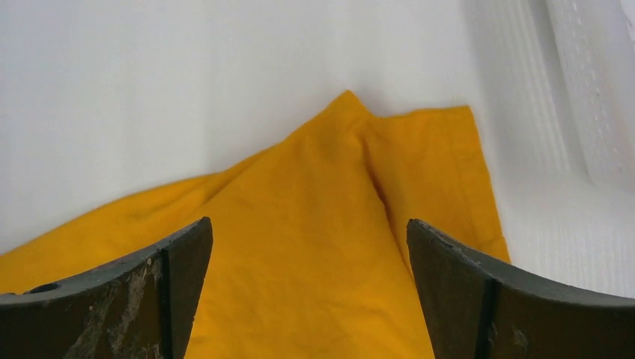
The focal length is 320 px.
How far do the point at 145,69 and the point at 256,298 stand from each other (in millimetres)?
241

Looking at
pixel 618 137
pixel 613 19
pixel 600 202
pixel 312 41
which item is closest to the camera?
pixel 613 19

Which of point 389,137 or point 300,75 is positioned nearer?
point 389,137

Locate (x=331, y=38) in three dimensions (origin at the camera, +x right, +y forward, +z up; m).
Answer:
(0.012, 0.276, 0.123)

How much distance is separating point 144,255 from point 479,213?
0.224m

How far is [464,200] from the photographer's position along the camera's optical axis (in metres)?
0.242

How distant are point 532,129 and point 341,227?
0.531 ft

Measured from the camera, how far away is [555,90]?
23.8 cm

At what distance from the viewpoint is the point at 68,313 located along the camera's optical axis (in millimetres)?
61

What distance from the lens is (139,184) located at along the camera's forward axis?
0.997 feet

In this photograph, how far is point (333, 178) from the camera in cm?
25.3

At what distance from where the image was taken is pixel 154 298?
0.094 meters

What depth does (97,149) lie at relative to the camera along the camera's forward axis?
0.316 m

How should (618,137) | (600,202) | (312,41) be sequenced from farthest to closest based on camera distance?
(312,41) → (600,202) → (618,137)

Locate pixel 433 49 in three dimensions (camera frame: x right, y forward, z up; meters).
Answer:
(0.092, 0.258, 0.106)

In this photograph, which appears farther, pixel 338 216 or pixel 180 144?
pixel 180 144

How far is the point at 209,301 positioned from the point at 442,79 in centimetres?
26.6

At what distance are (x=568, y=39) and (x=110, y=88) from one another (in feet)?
1.273

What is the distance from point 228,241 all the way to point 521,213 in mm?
231

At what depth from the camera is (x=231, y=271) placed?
275 mm

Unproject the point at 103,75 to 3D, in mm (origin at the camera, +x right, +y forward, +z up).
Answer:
(-215, 322, 106)

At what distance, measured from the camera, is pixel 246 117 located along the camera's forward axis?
28.6 cm

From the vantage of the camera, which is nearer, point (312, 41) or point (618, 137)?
point (618, 137)
